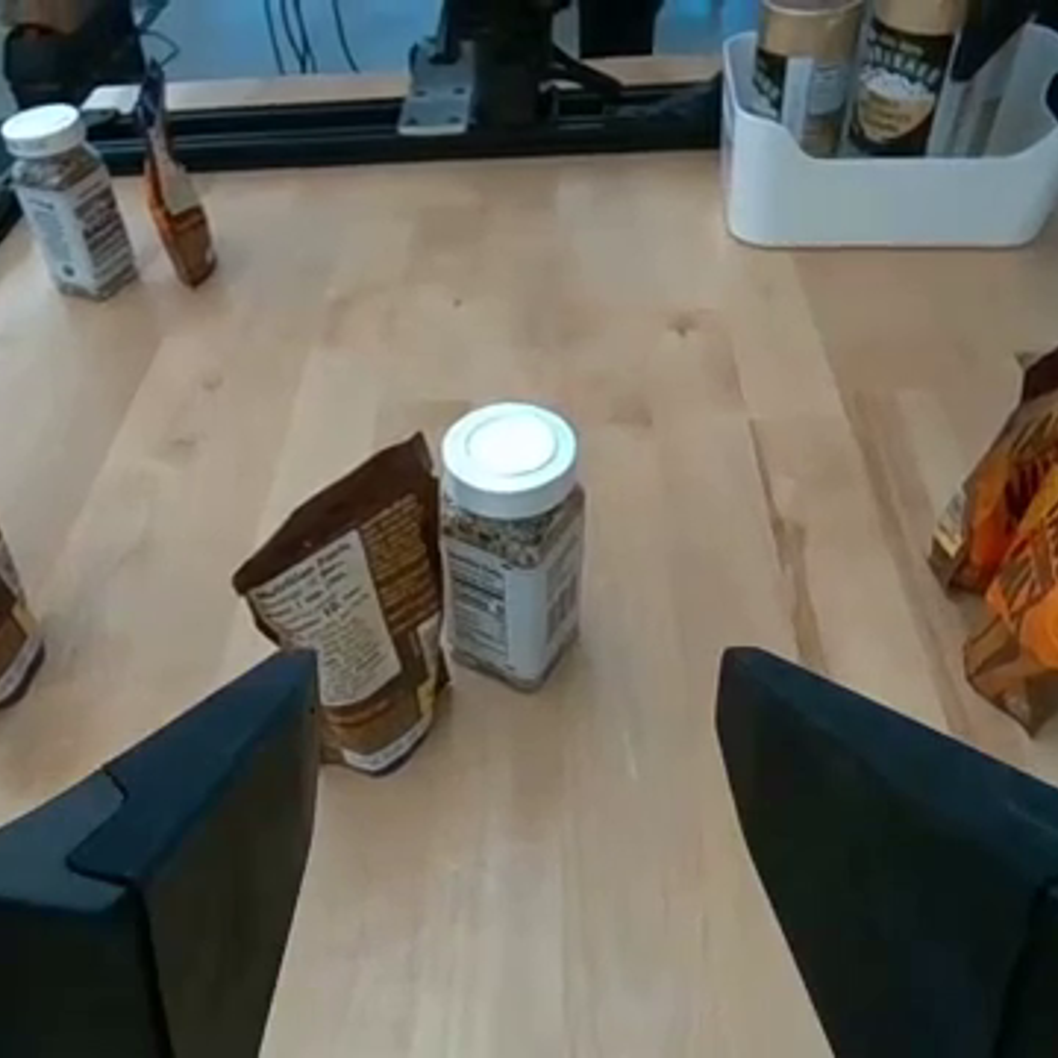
Width across the white-lidded cylindrical jar at x=509, y=559, please. Answer in inches.
2.0 in
How distant is the white-lidded cylindrical jar at x=509, y=559 from the dark brown crinkly sachet at x=354, y=601 (inches)?
2.1 in
